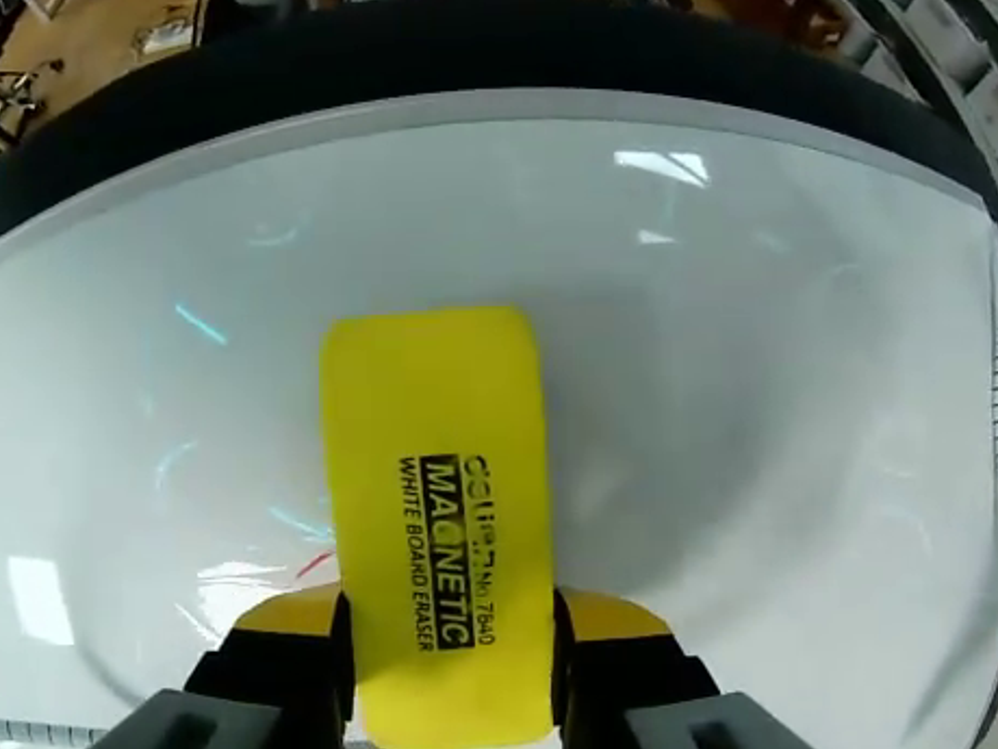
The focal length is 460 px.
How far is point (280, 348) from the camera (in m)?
0.127
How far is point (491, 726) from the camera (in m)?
0.090
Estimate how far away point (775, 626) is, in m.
0.116
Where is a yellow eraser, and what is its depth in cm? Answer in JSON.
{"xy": [428, 394], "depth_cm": 9.7}
